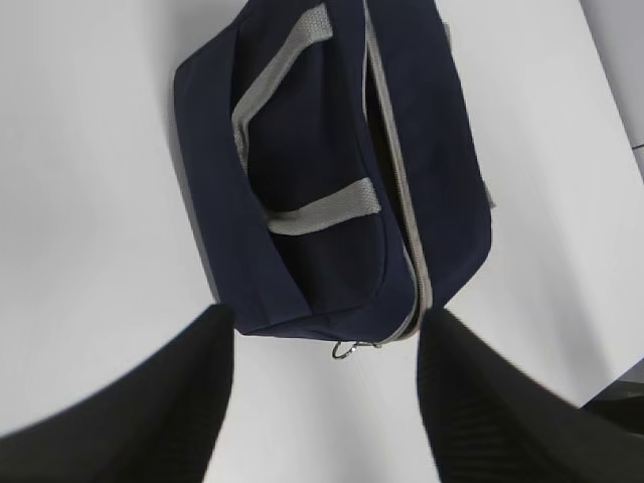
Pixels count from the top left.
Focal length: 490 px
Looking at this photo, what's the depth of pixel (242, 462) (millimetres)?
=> 366 mm
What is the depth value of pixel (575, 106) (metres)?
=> 0.661 m
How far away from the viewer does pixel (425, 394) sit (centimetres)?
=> 11.4 cm
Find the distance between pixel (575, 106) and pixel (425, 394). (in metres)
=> 0.660 m
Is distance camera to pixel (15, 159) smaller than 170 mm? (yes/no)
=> no
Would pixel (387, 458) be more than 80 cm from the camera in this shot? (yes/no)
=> no
